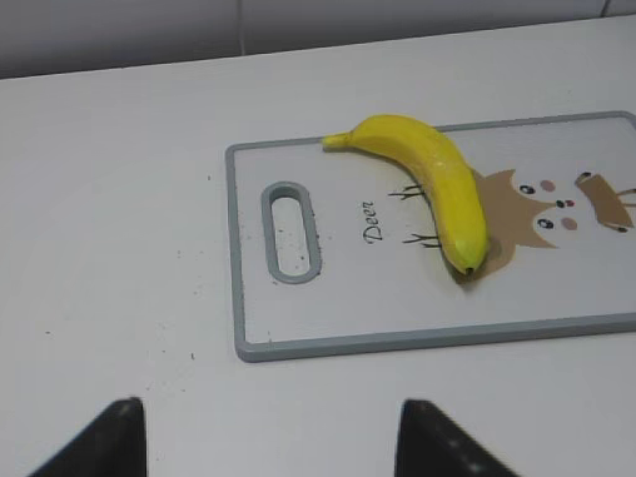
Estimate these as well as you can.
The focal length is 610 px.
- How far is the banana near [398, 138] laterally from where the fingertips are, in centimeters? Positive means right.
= 10.7
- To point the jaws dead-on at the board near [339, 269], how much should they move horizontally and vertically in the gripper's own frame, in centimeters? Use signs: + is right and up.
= (5.5, -7.4)
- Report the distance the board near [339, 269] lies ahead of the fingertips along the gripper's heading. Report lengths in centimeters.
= 31.9
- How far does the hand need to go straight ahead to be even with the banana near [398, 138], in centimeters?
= 40.2
